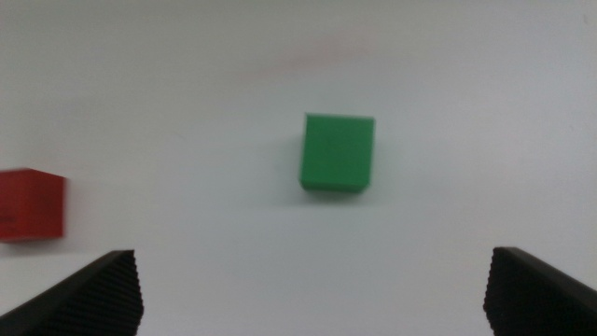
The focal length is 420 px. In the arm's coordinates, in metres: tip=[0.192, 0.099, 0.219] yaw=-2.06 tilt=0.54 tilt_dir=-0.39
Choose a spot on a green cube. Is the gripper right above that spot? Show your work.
Green cube: pixel (338, 151)
Spot straight below the gripper: (323, 258)
Gap right in the image ~ 0.010 m
Gap up in the image ~ 0.075 m
Image right, in the arm's axes = (cos(yaw), sin(yaw)) = (cos(-2.06), sin(-2.06)) = (-0.470, -0.883)
Image up, in the arm's axes = (-sin(yaw), cos(yaw)) = (0.883, -0.470)
Move = gap right * image right + gap up * image up = 0.010 * (-0.470, -0.883) + 0.075 * (0.883, -0.470) = (0.062, -0.044) m
Goal = tip + move = (0.192, 0.099) + (0.062, -0.044) = (0.254, 0.055) m
Length of the move = sqrt(0.062**2 + (-0.044)**2) = 0.076 m
Lined up (within 0.02 m)? 0.076 >= 0.02, so no
